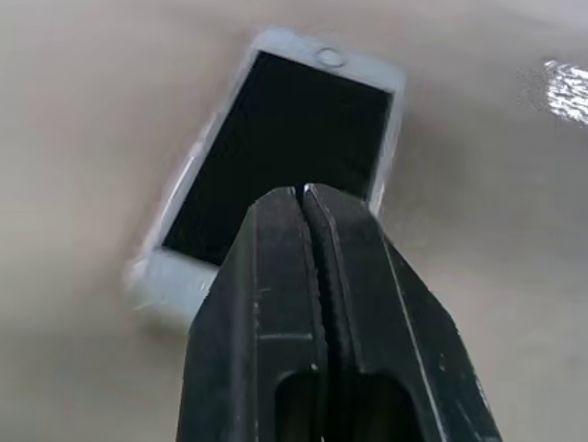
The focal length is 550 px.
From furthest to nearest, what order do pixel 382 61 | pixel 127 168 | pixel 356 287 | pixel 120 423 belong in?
pixel 382 61 → pixel 127 168 → pixel 120 423 → pixel 356 287

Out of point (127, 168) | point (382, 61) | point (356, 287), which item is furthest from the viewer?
point (382, 61)

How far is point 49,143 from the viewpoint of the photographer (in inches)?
6.23

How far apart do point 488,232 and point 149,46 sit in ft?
0.44

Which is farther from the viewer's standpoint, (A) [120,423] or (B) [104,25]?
(B) [104,25]

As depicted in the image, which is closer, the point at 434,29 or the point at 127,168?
the point at 127,168

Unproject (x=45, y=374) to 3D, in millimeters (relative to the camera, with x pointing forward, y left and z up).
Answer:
(118, 55, -34)

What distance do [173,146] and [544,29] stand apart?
0.20 metres

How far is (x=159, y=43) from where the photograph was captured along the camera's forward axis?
7.76 inches

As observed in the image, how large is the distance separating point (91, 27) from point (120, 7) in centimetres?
1.8

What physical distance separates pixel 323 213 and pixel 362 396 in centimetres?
2.7

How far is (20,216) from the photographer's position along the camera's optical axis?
0.14 meters

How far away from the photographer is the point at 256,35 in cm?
21.2

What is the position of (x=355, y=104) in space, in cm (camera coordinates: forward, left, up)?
(19.3, -2.1, 4.1)

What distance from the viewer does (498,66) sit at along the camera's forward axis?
9.33 inches

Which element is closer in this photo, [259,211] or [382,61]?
[259,211]

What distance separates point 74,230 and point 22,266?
0.053ft

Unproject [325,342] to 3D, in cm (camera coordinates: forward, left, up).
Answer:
(6.2, -0.3, -1.3)

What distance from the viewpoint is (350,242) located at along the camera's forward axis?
7.2 cm

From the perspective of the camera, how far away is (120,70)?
0.605 ft

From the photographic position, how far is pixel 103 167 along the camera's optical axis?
15.7cm

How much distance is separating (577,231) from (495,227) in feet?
0.10

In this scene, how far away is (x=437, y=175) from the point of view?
0.18 metres
